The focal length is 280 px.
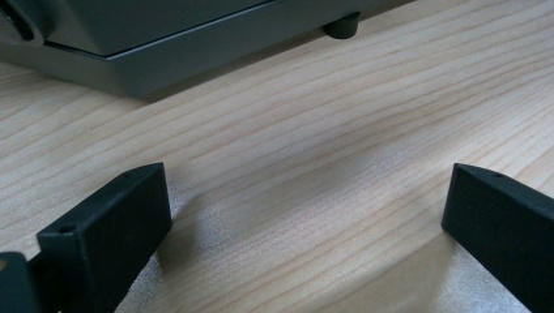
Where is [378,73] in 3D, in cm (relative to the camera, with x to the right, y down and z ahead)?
(5.7, -4.7, 16.0)

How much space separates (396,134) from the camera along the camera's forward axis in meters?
0.139

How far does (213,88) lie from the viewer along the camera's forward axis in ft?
0.507

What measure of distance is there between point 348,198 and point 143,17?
4.37 inches

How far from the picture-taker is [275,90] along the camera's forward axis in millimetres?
153

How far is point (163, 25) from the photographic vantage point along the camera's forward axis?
0.117 meters

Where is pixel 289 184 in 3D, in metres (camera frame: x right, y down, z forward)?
(0.005, 0.012, 0.126)

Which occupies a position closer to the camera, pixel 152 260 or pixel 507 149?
pixel 152 260

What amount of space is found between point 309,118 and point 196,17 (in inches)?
2.71

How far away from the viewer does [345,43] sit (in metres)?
0.173

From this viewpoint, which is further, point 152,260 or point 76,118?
point 76,118

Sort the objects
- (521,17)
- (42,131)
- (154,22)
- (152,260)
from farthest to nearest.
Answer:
(521,17), (42,131), (154,22), (152,260)

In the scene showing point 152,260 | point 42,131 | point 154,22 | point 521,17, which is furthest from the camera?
point 521,17

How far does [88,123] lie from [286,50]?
0.377ft

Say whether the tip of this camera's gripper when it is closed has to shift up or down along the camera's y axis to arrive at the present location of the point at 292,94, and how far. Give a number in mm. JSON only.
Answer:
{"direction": "up", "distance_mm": 41}

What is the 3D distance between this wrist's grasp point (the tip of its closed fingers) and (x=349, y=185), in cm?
2.6

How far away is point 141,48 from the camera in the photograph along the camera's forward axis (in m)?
0.118

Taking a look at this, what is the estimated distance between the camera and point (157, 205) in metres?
0.085

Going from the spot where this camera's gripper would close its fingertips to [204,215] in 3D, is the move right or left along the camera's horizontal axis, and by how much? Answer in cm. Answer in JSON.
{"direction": "left", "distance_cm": 4.0}

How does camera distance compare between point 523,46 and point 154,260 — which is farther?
point 523,46

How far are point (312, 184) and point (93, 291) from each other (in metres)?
0.088

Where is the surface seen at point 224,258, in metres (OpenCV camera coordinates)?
(-0.021, 0.040, 0.110)

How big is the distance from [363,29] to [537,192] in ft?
0.464

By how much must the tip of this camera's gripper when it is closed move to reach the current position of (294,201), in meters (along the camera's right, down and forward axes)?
(-0.002, 0.012, 0.009)

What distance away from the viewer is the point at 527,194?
0.230ft

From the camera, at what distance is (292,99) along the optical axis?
150 mm
